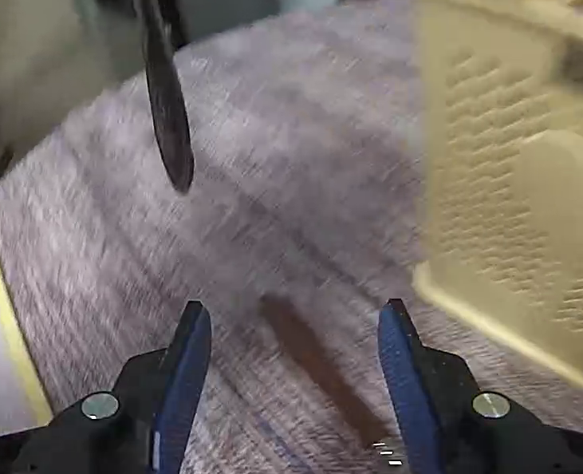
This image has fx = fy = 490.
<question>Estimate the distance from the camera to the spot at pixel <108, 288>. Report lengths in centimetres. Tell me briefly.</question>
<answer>Maybe 26.4 cm.</answer>
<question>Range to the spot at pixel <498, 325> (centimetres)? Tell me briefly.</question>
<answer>Around 19.8 cm.</answer>
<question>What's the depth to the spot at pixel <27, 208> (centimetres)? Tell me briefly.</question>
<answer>I'd say 32.1 cm.</answer>
